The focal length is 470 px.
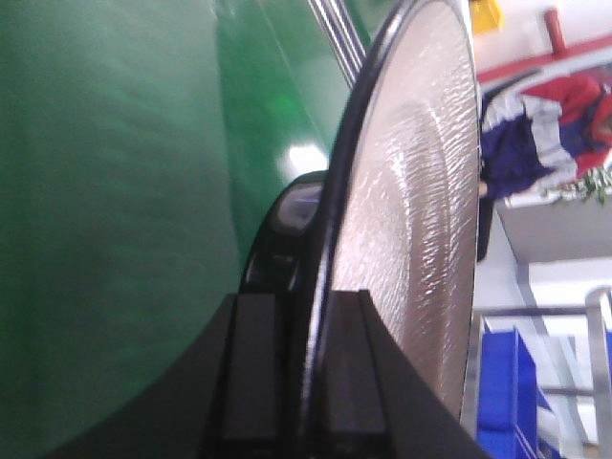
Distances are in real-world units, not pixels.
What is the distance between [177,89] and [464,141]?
0.727 feet

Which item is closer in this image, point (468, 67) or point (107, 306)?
point (468, 67)

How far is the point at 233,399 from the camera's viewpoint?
0.254 ft

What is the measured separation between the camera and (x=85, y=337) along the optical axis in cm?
25.0

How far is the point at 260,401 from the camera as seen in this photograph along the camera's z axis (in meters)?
0.08

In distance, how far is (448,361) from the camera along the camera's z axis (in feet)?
0.82

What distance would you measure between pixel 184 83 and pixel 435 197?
0.23 metres

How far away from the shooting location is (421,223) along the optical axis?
21.6cm

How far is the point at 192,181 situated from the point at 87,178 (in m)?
0.09

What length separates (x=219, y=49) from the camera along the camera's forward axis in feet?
1.35

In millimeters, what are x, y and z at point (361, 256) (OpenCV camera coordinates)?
(28, 20, 195)

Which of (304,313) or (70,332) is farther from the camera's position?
(70,332)

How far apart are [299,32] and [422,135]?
398 millimetres

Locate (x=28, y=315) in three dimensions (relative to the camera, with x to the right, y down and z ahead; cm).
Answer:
(-12.9, 5.1, 22.9)

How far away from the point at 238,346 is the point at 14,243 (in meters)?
0.19

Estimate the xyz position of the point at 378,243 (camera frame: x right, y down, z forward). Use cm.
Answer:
(3.5, 1.5, 20.0)

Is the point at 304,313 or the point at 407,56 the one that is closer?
the point at 304,313

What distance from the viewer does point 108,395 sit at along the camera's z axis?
0.831 feet

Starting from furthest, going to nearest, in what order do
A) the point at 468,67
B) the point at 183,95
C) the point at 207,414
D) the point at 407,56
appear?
the point at 183,95
the point at 468,67
the point at 407,56
the point at 207,414

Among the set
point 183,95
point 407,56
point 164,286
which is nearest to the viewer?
point 407,56

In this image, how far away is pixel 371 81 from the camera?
10.8 cm

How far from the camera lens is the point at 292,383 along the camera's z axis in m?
0.08

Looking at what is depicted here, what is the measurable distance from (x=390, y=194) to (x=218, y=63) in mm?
264
